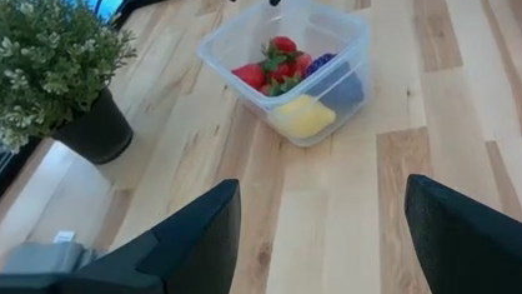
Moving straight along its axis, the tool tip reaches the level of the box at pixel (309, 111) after 25.0 centimeters.
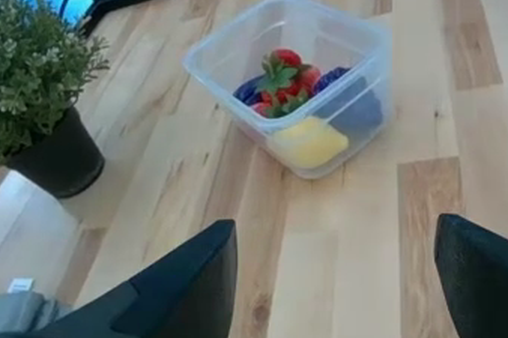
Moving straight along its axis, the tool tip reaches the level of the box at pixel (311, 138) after 24.8 centimeters.
